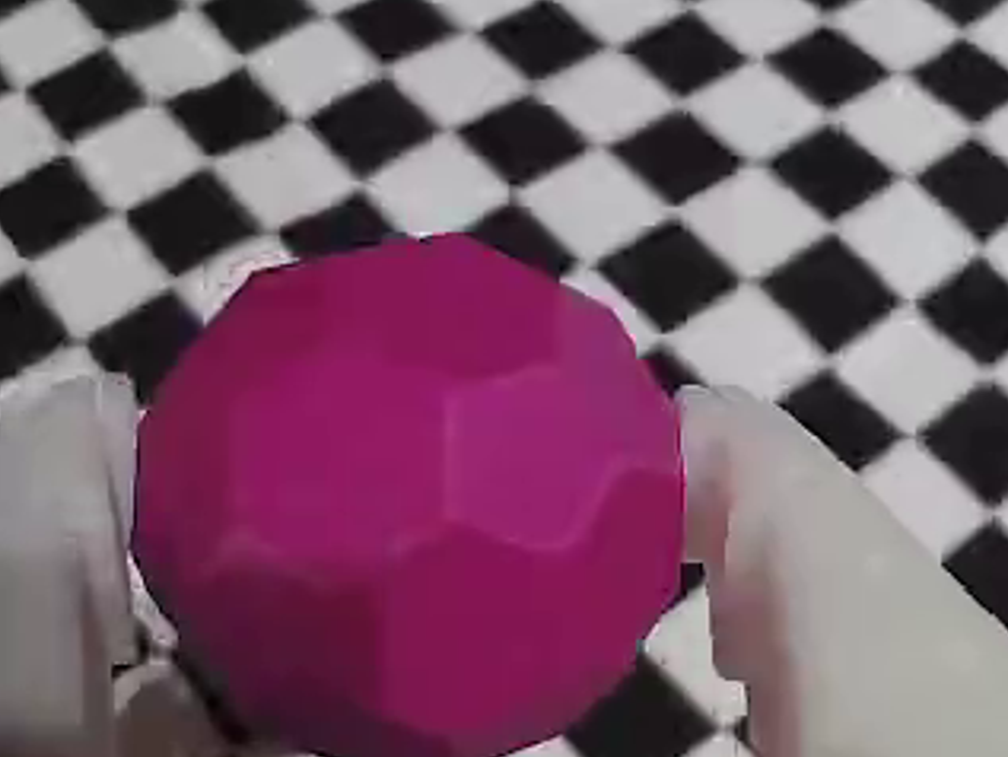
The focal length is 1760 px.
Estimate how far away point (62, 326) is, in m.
0.30
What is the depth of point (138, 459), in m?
0.12
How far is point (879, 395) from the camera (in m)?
0.29
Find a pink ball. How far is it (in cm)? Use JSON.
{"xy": [408, 491], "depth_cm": 10.3}
